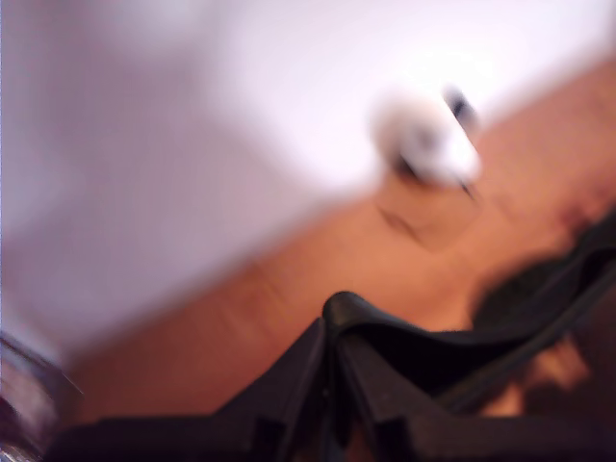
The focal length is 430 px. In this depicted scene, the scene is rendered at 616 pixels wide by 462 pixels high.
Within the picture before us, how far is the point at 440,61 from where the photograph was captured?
566 millimetres

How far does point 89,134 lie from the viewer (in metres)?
0.423

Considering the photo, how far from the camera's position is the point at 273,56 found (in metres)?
0.464

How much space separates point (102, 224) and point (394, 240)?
0.348m

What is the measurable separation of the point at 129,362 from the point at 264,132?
34.0 cm

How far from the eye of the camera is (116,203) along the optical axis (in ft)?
1.580

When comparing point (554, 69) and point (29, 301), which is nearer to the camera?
point (29, 301)

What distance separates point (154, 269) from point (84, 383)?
0.566 ft

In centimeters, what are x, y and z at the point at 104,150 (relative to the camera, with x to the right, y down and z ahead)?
(-21.5, -9.0, 43.9)

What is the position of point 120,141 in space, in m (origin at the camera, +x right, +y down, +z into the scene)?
(-0.199, -0.100, 0.441)

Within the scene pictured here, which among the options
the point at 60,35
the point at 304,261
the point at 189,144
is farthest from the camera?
the point at 304,261

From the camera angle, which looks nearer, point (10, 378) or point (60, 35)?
point (60, 35)

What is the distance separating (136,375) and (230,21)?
1.390 ft

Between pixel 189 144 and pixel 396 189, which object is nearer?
pixel 189 144

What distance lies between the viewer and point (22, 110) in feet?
1.253

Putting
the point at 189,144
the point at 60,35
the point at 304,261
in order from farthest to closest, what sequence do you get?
1. the point at 304,261
2. the point at 189,144
3. the point at 60,35

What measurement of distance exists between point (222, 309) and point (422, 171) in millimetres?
336

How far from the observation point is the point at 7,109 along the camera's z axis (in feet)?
1.231

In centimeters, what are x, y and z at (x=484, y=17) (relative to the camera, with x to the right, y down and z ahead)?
(21.2, -28.5, 56.2)

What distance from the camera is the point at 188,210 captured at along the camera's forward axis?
527 mm

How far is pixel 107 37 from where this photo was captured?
0.382 m

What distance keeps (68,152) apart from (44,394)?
0.322 metres

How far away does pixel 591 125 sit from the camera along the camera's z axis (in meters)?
0.593
